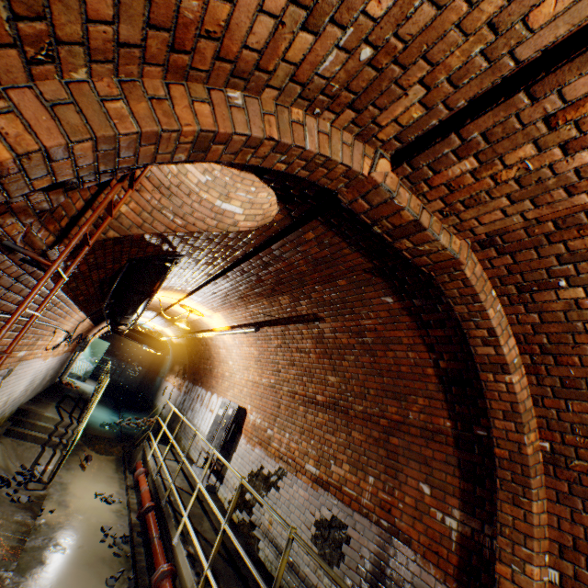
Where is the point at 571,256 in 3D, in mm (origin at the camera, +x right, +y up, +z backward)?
(1876, 251, -1984)

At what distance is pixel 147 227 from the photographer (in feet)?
10.2

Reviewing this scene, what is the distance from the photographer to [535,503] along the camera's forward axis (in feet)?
7.69

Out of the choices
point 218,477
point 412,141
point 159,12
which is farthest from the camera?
point 218,477

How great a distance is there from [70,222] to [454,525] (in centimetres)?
452

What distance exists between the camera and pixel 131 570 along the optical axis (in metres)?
4.88

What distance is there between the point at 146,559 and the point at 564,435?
254 inches

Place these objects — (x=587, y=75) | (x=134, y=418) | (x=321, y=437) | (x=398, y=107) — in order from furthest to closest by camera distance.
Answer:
(x=134, y=418) > (x=321, y=437) > (x=398, y=107) > (x=587, y=75)

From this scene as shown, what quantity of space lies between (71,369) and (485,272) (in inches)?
629

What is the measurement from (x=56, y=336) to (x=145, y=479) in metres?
4.11

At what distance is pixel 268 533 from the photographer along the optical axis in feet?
16.1

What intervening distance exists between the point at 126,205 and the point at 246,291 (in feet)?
8.28

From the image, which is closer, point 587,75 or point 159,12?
point 159,12

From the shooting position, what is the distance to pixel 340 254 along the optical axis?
3021 mm

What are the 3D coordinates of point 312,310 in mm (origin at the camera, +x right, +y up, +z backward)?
(298, -269, -4645)

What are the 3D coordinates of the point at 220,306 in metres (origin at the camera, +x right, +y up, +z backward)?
(-1.67, -0.28, -6.74)

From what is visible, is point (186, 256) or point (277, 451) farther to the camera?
point (277, 451)

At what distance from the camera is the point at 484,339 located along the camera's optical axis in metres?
2.52

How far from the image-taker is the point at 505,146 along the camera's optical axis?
1.54m

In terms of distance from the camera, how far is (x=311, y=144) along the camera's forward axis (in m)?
1.65

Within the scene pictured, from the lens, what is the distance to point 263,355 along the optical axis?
23.0 ft

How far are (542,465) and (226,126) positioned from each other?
348cm

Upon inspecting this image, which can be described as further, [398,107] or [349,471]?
[349,471]
